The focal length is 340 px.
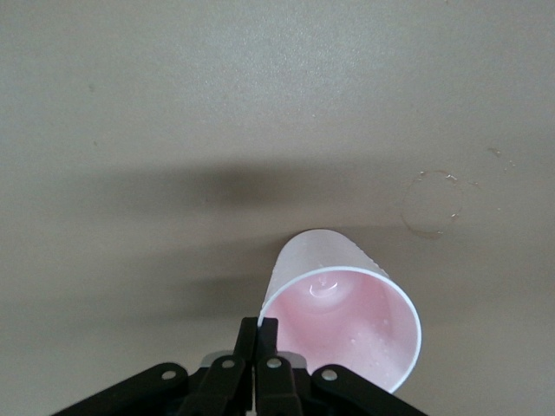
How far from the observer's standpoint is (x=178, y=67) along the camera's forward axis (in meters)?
0.192

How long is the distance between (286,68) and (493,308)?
0.729 feet

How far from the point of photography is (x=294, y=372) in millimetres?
121

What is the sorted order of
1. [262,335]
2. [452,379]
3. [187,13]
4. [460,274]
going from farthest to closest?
1. [452,379]
2. [460,274]
3. [187,13]
4. [262,335]

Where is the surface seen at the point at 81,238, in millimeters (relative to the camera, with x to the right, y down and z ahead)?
(-128, 17, 216)

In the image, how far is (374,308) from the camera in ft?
0.650

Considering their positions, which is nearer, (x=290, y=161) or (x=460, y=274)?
(x=290, y=161)

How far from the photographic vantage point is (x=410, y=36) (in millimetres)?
194

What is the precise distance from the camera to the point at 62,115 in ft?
0.643

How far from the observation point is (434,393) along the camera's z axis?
0.260 metres

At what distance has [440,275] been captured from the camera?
23.4 cm

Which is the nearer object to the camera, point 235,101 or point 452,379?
point 235,101

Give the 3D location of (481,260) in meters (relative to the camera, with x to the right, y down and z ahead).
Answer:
(0.141, 0.034, 0.233)

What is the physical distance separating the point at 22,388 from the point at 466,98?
0.362 metres

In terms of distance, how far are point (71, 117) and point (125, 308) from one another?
12.8cm

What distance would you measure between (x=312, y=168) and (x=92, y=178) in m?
0.137

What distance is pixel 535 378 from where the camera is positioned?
0.261m
